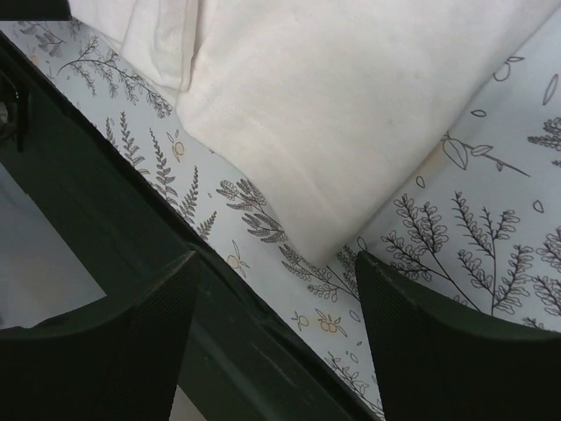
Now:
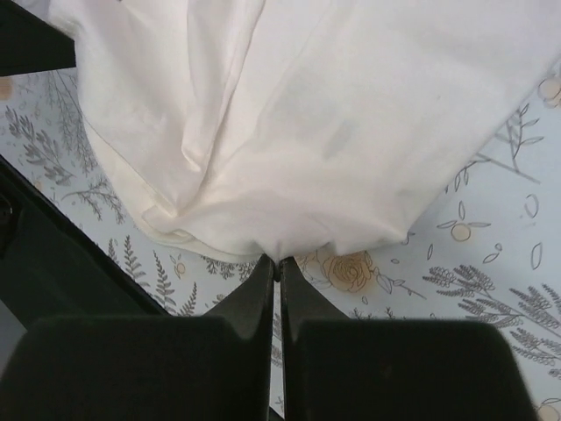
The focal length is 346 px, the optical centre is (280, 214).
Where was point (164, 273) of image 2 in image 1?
[162, 156]
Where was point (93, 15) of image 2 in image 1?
out of view
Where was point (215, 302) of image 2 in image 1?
[219, 190]
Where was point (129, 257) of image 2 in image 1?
[126, 139]
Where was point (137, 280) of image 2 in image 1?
[136, 167]
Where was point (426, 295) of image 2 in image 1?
[530, 169]
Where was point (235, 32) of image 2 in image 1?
out of view
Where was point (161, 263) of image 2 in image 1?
[159, 144]
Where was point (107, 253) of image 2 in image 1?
[106, 136]
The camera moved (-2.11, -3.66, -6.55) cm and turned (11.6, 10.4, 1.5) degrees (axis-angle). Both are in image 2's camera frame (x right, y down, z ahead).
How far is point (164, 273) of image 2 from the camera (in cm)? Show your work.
Same point in image 1: (162, 156)
Lens distortion: small
Corrected for the turn = (162, 156) rotated by (-11.6, -10.4, -1.5) degrees = (88, 229)
Shift in x = 88 - 164 = -76 px
Pixels from centre = 88 - 280 = -192 px
Depth = (focal length × move right - pixels from centre × move ahead) / shift = (346 × (-2.11) - (-192) × (-6.55)) / (-76) = (-730.06 - 1257.6) / (-76) = -1987.66 / (-76) = 26.2 cm
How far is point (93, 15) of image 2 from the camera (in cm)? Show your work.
Same point in image 1: out of view, so can't triangulate
Estimated depth ≈ 18.0 cm
